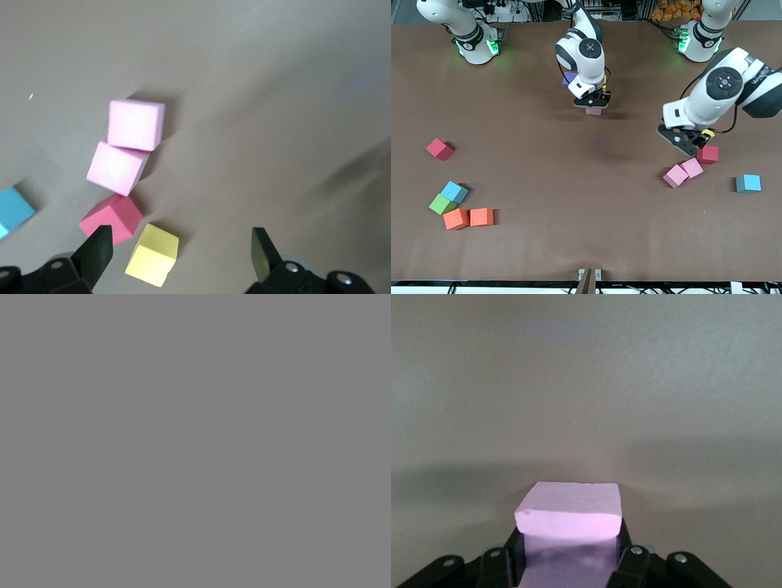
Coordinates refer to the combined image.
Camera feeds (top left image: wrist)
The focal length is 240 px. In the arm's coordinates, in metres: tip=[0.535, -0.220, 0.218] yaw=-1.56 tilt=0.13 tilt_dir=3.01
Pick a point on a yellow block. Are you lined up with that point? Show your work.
Yellow block: at (153, 254)
Going straight down, the gripper lands at: (193, 158)
Error right in the image ≈ -0.062 m
Error up in the image ≈ -0.136 m
Image right, in the arm's axes = (cos(yaw), sin(yaw)) = (cos(-1.56), sin(-1.56)) = (0.011, -1.000)
Image up, in the arm's axes = (-sin(yaw), cos(yaw)) = (1.000, 0.011)
Move = error right × image right + error up × image up = -0.062 × (0.011, -1.000) + (-0.136) × (1.000, 0.011) = (-0.137, 0.061) m
Target = tip + move = (0.535, -0.220) + (-0.137, 0.061) = (0.398, -0.159) m
Distance to move = √((-0.137)² + 0.061²) = 0.150 m
Lined up (within 0.02 m)? 0.150 ≥ 0.02, so no
